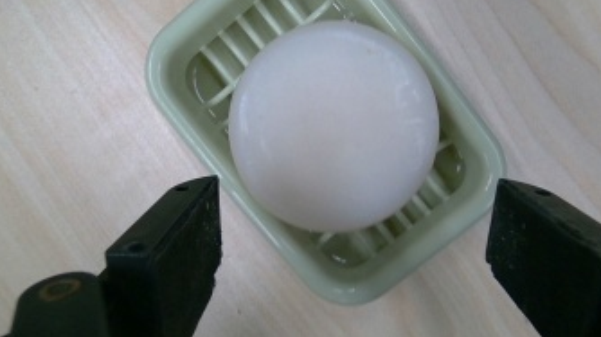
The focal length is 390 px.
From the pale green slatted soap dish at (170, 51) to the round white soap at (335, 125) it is 7 centimetres.
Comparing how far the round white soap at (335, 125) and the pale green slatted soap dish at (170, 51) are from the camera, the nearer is the round white soap.
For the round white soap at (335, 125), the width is 6 centimetres.
